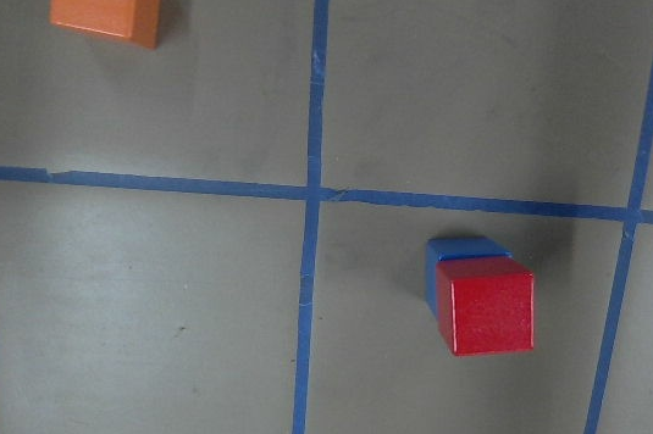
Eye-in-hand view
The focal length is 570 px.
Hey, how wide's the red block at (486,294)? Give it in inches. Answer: 2 inches.
